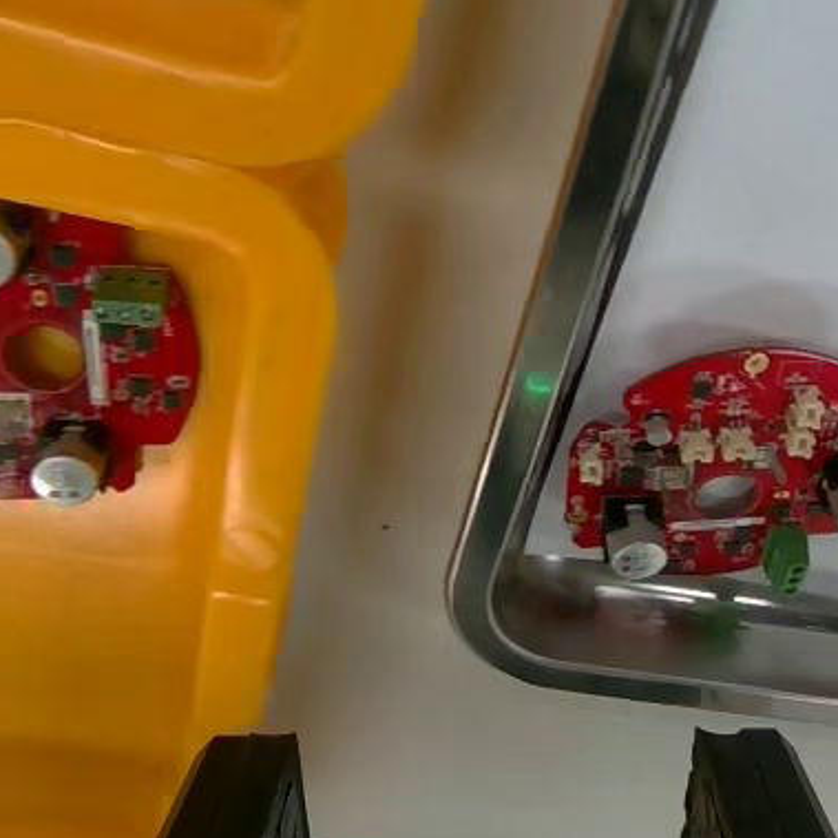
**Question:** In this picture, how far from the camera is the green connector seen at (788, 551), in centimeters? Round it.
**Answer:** 25 centimeters

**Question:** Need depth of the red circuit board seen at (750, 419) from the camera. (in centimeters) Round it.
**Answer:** 23 centimeters

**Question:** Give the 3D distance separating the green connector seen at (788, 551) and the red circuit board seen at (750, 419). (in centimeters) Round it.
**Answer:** 5 centimeters

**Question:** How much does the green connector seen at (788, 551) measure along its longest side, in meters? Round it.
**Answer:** 0.02 meters

